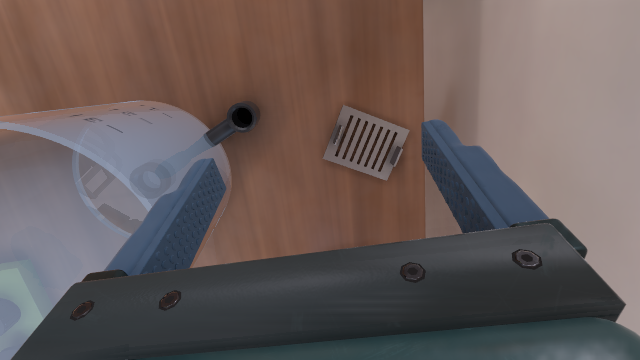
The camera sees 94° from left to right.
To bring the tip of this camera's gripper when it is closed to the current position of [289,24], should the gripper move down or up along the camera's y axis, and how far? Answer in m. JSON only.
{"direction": "up", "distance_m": 0.159}

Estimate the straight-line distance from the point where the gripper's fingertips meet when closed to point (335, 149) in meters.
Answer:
0.22

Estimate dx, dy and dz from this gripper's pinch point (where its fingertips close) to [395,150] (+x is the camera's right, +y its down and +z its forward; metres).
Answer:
(0.096, -0.026, 0.226)

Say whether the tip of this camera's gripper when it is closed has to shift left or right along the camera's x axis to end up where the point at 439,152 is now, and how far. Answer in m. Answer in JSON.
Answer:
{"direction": "right", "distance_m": 0.049}

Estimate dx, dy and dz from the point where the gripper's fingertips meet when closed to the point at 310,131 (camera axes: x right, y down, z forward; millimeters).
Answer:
(-10, -48, 215)

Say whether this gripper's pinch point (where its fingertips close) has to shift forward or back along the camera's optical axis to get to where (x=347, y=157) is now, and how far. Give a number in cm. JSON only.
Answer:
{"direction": "forward", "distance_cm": 22.6}

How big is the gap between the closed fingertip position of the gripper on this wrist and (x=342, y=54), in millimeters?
234

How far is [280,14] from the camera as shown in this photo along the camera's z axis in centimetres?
32.6

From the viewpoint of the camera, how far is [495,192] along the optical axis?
90mm

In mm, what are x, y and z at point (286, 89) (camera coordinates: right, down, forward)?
(-39, -105, 350)

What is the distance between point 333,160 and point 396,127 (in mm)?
87

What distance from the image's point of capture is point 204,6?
31.8 cm

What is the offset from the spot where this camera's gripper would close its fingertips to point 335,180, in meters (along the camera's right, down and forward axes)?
(0.022, 0.012, 0.237)

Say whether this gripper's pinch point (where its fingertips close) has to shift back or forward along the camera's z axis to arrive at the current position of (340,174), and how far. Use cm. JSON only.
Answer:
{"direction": "forward", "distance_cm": 23.5}

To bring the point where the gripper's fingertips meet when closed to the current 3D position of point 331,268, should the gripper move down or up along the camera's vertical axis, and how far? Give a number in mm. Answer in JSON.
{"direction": "down", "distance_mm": 30}

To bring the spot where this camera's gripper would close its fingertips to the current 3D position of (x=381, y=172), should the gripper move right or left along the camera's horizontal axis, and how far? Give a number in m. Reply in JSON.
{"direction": "right", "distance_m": 0.081}

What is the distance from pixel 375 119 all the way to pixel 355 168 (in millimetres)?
65

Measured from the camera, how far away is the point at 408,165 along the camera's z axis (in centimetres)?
39.2

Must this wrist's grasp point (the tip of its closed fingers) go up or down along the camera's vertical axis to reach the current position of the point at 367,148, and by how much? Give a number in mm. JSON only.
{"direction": "up", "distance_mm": 28}

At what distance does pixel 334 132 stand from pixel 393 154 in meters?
0.08
